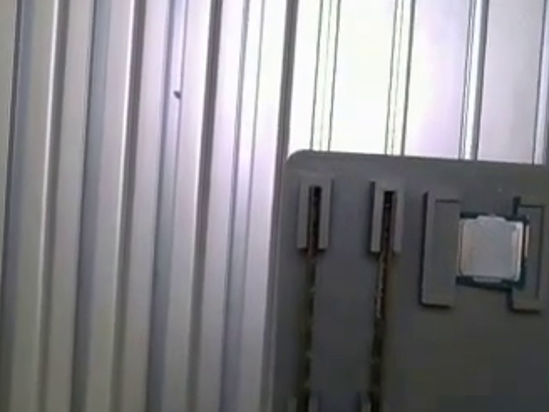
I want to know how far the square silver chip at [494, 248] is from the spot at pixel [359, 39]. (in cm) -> 13.0 centimetres
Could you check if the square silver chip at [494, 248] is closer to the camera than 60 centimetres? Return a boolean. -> true
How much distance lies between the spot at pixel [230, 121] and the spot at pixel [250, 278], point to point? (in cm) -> 8.3 centimetres
